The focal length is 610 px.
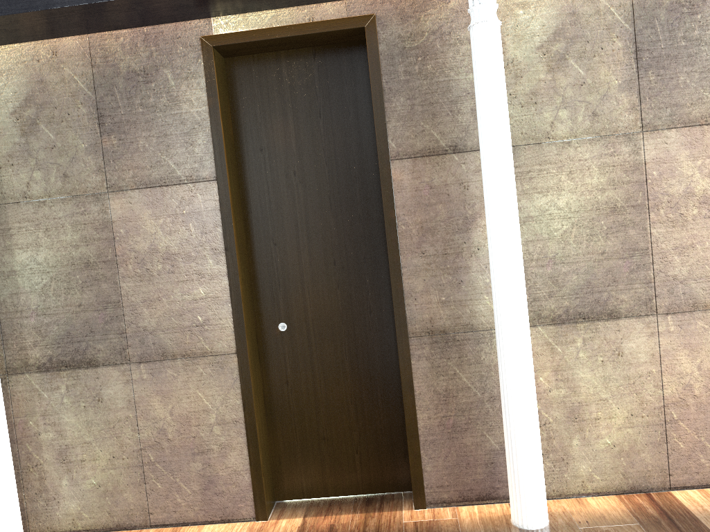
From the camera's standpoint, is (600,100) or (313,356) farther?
(313,356)

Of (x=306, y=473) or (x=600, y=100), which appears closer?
(x=600, y=100)

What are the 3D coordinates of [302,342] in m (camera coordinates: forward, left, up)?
(3.77, 0.32, -0.47)

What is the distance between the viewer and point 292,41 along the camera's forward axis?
3.52 m

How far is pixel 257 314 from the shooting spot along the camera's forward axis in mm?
3774

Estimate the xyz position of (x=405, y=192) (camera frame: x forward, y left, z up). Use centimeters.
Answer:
(343, -28, 41)

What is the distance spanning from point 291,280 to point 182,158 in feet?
3.12

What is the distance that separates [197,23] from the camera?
345 centimetres

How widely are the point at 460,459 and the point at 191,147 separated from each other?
2.35 metres

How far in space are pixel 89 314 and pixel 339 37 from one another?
7.11 feet

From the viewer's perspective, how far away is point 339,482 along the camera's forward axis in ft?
12.5

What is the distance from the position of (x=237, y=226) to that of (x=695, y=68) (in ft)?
8.73

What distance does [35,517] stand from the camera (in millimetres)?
3701

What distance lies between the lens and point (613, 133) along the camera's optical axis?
3.34 meters

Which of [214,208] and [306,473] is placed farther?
[306,473]

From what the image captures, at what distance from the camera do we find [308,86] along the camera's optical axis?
3665 mm

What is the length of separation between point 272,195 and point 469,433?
1812 mm

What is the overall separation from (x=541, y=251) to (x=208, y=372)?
2018 millimetres

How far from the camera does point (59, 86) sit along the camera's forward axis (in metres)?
3.52

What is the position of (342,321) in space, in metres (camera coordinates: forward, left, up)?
(3.74, 0.07, -0.34)

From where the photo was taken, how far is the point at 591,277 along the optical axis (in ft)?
11.2
